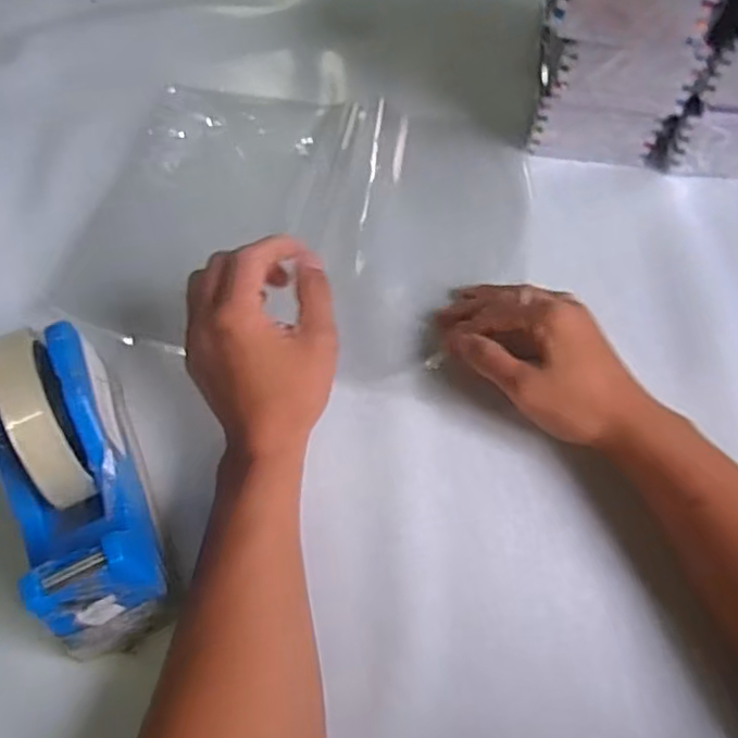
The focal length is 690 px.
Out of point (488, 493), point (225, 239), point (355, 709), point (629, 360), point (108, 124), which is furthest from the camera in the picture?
point (108, 124)

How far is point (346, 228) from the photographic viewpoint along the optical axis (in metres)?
0.50

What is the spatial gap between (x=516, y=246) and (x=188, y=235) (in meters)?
0.24

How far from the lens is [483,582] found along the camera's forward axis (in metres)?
0.38

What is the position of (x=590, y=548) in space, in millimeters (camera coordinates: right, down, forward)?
(117, 94, 385)

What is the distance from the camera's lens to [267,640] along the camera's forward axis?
31.9 cm

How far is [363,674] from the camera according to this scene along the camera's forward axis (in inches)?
13.88

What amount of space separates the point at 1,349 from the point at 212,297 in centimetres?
10.5

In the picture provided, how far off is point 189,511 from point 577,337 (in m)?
0.24

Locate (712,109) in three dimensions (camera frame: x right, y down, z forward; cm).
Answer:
(23.7, -18.2, 48.1)

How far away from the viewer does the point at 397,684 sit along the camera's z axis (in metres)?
0.35

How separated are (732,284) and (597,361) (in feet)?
0.52

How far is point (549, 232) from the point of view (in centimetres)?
49.7

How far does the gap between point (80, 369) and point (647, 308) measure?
35.9cm

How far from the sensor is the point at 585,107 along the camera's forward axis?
483 mm

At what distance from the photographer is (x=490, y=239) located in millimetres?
493

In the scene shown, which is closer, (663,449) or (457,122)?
(663,449)

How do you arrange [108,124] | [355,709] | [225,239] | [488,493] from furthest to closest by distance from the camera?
1. [108,124]
2. [225,239]
3. [488,493]
4. [355,709]

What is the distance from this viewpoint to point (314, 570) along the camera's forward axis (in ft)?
1.21

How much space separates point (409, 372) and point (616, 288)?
0.520 ft

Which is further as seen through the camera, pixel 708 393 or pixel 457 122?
pixel 457 122

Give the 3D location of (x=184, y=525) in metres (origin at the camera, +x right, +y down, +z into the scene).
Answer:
(-0.103, 0.086, 0.385)
